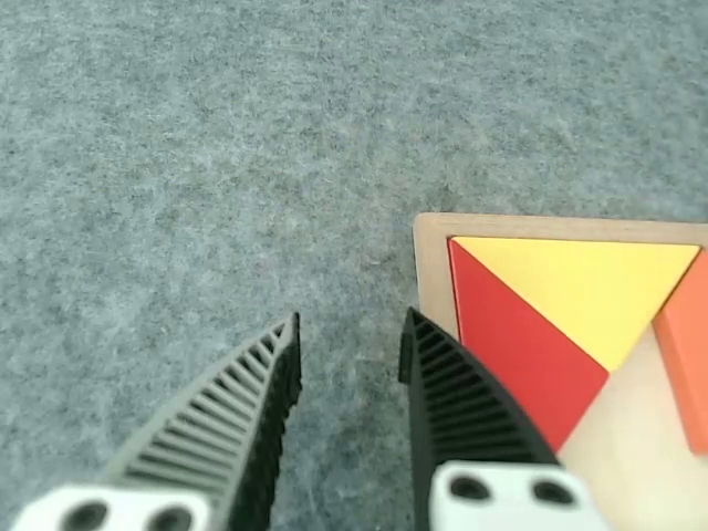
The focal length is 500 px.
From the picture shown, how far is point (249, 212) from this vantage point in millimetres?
184

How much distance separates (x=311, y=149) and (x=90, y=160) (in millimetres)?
83

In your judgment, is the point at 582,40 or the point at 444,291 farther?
the point at 582,40

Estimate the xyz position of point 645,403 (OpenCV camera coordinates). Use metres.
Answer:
(0.098, 0.046, 0.167)

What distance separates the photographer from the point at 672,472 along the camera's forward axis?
157mm

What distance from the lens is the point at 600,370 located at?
16.0 cm

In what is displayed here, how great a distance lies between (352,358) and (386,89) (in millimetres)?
123

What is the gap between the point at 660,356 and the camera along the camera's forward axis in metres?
0.175

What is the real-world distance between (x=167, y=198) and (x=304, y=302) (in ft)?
0.211

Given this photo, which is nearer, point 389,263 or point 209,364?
point 209,364

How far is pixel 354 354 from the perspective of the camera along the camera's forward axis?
165 mm

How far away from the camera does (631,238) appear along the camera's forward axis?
0.614ft

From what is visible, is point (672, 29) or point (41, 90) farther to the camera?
point (672, 29)

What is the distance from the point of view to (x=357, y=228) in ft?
0.613

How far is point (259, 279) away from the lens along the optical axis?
173mm

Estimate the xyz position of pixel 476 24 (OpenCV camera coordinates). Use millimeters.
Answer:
(61, -118, 246)

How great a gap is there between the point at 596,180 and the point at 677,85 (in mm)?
82

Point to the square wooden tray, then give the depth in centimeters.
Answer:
(430, 253), 17.6 centimeters
